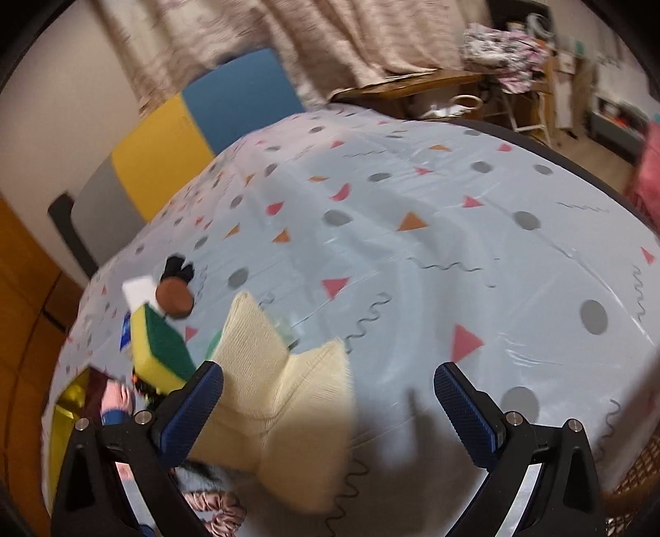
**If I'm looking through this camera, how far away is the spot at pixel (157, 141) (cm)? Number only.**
65.8

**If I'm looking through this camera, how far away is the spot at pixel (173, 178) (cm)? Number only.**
75.0

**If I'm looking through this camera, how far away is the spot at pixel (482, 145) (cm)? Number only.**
29.4

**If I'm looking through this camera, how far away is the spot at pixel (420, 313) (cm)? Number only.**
17.8

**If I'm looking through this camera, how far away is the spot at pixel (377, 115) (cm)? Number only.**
53.2

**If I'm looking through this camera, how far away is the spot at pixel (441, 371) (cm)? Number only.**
10.2

